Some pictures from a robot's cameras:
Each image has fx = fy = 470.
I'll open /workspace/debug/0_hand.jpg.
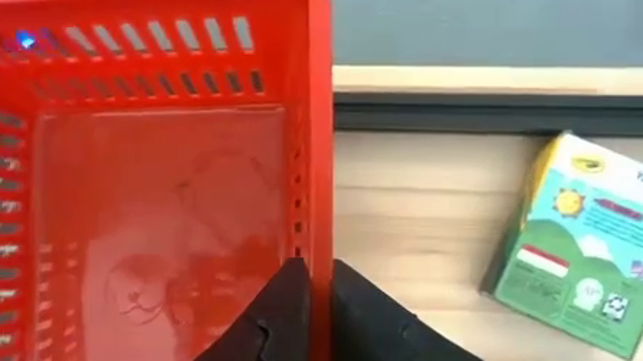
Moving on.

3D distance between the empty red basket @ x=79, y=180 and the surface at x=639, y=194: 10.4 in
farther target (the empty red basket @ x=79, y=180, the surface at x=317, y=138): The empty red basket @ x=79, y=180
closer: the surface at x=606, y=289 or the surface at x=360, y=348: The surface at x=360, y=348
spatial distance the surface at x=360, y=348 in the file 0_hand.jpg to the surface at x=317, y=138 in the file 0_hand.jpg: 1.7 in
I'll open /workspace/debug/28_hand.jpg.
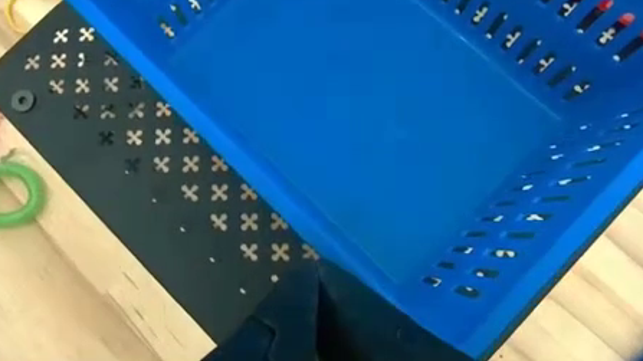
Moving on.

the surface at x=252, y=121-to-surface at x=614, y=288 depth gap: 5.3 in
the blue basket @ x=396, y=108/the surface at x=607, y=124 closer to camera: The surface at x=607, y=124
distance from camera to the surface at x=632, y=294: 11.8 in
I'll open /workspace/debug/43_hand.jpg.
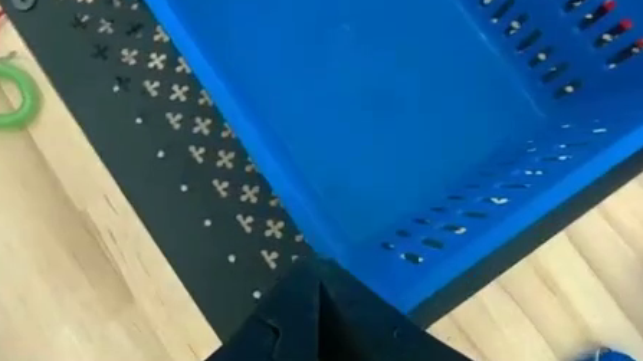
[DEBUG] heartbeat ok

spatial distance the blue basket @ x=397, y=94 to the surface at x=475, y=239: 2.9 in
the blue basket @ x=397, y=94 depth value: 6.8 in
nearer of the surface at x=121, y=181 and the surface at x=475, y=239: The surface at x=475, y=239
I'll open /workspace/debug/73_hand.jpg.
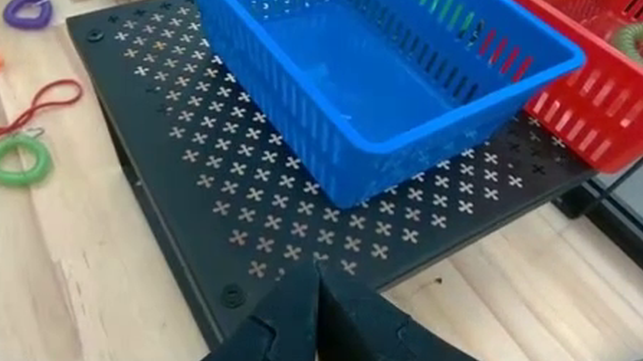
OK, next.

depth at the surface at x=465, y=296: 13.3 in
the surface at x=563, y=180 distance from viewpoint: 9.1 in
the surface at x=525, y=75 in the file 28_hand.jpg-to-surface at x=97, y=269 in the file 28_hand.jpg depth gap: 5.1 in
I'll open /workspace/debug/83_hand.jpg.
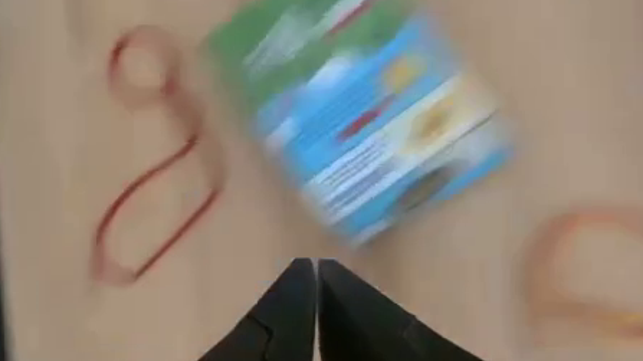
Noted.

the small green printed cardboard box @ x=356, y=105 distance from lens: 7.2 in
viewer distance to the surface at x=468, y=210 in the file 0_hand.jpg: 11.0 in
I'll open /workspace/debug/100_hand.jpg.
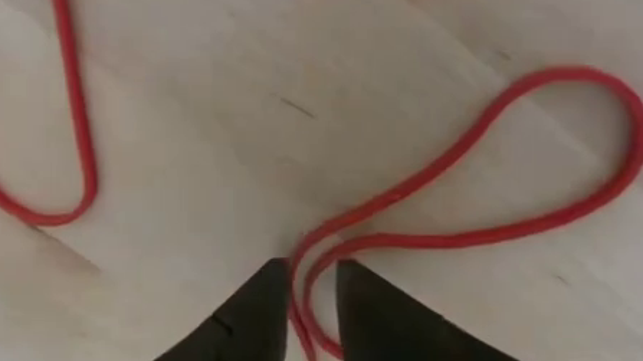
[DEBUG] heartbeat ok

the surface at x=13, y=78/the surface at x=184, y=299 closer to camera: The surface at x=13, y=78
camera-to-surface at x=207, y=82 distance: 3.7 in
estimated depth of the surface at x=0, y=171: 4.1 in
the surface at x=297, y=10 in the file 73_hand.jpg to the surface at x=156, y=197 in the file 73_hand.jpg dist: 5.7 in
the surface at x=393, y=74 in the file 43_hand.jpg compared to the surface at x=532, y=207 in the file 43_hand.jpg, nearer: The surface at x=532, y=207 in the file 43_hand.jpg
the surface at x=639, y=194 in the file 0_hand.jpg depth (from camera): 9.9 in
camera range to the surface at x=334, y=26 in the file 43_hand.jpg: 6.9 in
